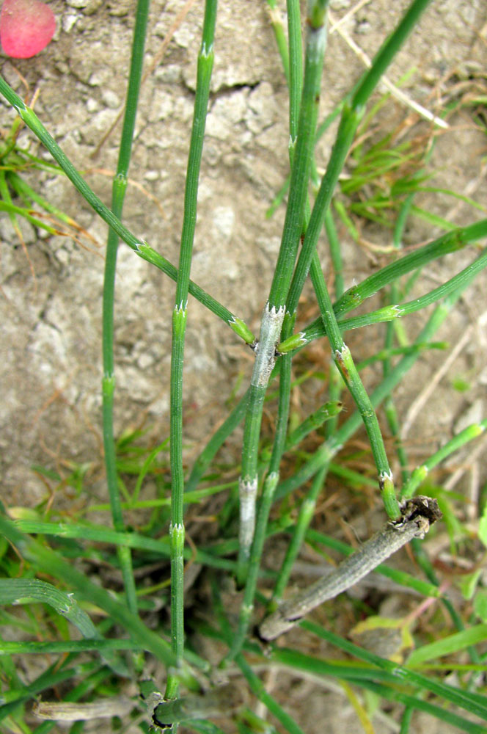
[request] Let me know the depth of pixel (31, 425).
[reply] 23.0 centimeters
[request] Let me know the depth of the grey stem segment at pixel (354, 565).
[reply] 17.6 centimeters
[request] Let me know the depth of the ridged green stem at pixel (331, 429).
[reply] 21.4 centimeters
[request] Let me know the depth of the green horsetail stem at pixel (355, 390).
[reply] 15.5 centimeters
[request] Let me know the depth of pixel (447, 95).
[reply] 24.7 centimeters
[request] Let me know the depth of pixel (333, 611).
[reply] 25.4 centimeters
